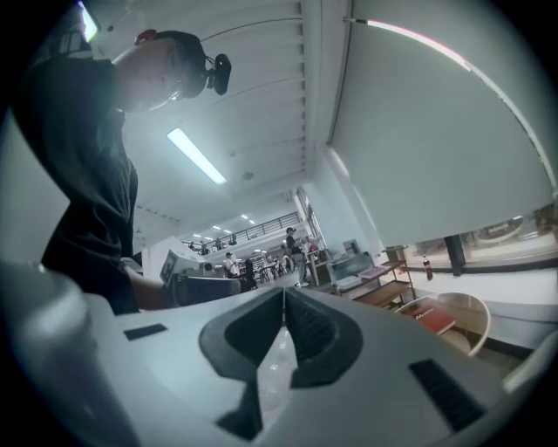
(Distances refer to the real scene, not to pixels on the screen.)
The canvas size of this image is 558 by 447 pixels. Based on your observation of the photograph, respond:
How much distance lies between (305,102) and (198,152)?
5.159 feet

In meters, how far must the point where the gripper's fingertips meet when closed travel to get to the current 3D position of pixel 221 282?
0.121

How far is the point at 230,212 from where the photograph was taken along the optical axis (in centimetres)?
300.4

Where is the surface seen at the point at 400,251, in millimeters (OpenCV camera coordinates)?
(1500, 378, 1366)

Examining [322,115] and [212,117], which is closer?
[212,117]

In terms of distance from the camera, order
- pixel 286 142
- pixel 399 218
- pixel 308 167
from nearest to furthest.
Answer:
pixel 399 218
pixel 286 142
pixel 308 167

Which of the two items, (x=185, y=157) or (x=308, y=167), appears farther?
(x=308, y=167)

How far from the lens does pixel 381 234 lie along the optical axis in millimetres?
1480

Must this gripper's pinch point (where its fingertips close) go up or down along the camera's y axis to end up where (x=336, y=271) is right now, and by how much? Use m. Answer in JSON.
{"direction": "down", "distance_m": 0.544}

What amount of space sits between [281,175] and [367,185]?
1.978m

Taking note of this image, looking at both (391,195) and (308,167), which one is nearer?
(391,195)

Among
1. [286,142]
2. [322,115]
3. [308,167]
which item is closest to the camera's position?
[322,115]

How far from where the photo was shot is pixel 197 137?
145.0cm

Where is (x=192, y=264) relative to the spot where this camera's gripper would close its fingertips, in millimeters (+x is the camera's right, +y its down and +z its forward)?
(-178, 32, 121)

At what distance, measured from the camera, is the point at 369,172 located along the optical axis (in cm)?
134.8

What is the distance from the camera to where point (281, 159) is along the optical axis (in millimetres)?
2468

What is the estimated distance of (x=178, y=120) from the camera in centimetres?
111.8

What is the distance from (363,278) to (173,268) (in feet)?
3.900

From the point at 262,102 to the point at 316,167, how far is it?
146.9 cm

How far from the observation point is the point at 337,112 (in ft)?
4.491

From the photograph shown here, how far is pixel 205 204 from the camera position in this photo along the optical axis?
2955mm

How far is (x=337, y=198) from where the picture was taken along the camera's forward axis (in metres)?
2.013

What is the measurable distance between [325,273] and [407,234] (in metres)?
1.947

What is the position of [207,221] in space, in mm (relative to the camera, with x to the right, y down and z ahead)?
(-1914, -32, 3041)

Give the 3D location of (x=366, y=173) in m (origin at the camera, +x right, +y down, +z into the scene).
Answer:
(0.995, -0.597, 1.401)

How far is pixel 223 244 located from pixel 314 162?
390.2 cm

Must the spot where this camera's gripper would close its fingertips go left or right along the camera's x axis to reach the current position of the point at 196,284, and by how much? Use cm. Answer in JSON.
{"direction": "left", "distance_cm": 13.8}
